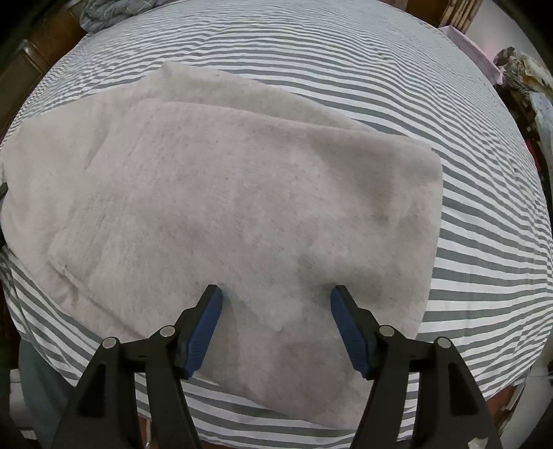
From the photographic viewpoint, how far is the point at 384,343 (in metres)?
0.07

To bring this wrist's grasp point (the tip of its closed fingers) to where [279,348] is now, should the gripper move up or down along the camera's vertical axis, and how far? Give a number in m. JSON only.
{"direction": "down", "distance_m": 0.032}

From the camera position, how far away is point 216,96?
15.9 cm

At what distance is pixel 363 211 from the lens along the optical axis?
136 millimetres

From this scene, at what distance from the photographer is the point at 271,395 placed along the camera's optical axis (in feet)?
0.35

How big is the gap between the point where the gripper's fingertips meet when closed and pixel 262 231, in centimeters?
4.0

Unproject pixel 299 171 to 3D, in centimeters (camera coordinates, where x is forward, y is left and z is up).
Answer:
(13.9, -1.6, 4.3)

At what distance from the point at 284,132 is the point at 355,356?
0.15 metres

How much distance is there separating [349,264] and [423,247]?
64 mm

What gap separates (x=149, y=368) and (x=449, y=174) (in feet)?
0.87

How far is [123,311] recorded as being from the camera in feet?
0.38

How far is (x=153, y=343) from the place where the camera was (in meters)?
0.07

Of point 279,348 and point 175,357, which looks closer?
point 175,357

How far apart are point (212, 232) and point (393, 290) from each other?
0.12 metres

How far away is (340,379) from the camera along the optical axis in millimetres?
110

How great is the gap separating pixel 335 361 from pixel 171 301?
0.11 meters

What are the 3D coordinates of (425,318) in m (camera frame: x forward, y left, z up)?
(0.123, -0.113, -0.064)

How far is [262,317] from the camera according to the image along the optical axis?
11.9 centimetres

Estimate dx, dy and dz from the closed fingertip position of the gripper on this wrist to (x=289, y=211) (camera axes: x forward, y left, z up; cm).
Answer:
(0.3, -0.7, 5.1)

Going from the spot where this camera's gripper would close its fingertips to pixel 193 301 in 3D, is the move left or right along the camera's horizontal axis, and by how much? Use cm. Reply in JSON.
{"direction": "left", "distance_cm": 5.2}

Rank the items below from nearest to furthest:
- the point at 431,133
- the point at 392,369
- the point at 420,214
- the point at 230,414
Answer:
the point at 392,369
the point at 230,414
the point at 420,214
the point at 431,133

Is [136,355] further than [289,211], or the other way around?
[289,211]

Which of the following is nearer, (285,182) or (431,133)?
(285,182)

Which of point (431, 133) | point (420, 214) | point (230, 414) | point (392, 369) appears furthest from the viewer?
point (431, 133)

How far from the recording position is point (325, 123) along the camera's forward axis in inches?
5.98

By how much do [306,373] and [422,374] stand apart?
7.4 cm

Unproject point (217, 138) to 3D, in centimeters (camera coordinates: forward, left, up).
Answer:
(14.6, 4.4, 7.3)
